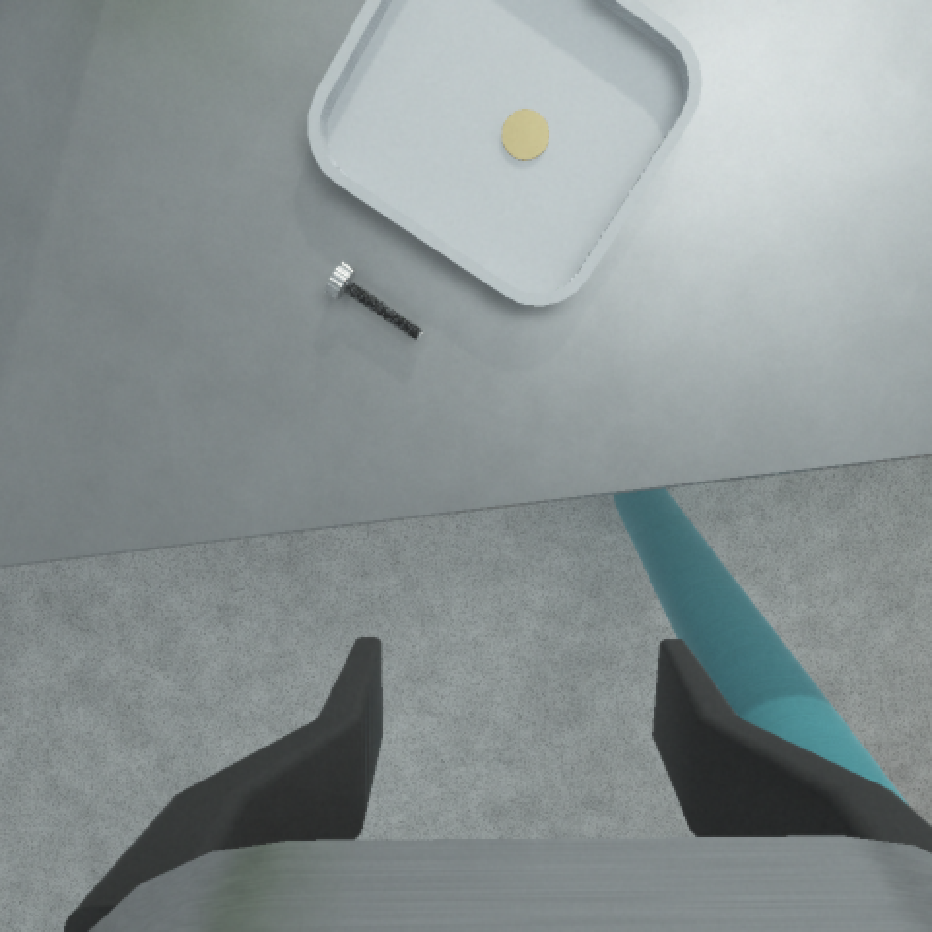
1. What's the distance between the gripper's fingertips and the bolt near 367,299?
0.302 m
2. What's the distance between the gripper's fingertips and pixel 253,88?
0.374 m
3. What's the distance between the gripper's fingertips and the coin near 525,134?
0.330 m
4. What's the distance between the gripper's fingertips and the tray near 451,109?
0.340 m
